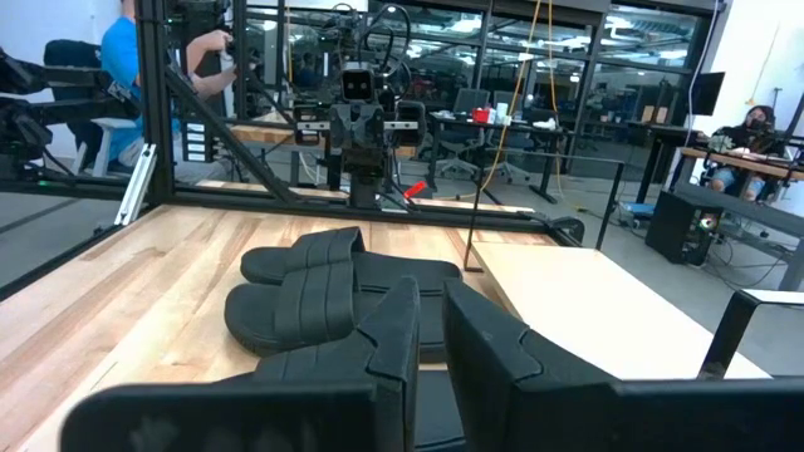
Input: How far should you strafe to line up with the strap at (x=322, y=249)? [cm] Digits only. Positive means left.
Output: +10.2
Input: Estimate the distance from the camera to the strap at (x=322, y=249). [cm] Digits only.
Output: 48.2
